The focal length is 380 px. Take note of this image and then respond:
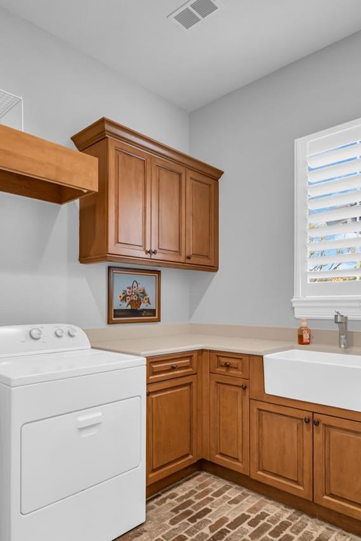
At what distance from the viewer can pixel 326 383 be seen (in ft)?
6.72

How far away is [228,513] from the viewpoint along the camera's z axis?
6.89 ft

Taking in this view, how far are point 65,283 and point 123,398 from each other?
98 centimetres

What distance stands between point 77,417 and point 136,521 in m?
0.74

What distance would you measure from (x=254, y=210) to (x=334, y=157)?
2.24ft

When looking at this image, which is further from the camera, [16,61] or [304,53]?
[304,53]

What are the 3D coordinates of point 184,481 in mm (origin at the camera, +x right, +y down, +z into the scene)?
(26, 1427, 2474)

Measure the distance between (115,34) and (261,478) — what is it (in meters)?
2.99

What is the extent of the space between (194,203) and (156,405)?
1657 mm

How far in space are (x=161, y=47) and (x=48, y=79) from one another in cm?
81

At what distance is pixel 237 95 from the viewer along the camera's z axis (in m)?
3.37

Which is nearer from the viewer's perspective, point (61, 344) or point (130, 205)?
point (61, 344)

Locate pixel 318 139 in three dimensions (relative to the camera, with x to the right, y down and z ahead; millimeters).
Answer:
(951, -900, 2856)

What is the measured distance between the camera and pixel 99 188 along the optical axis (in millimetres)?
2504

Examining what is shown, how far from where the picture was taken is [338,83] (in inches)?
111

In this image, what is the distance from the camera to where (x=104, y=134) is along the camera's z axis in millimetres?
2475

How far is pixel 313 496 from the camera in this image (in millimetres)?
2053

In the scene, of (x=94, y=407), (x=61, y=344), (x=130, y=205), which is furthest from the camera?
(x=130, y=205)

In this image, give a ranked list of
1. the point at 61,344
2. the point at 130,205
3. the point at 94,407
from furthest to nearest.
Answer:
the point at 130,205 → the point at 61,344 → the point at 94,407

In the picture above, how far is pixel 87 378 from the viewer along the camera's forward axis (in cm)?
172

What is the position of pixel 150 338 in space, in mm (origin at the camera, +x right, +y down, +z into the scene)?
(-243, 549, 3021)

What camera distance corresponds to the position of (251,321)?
3102mm
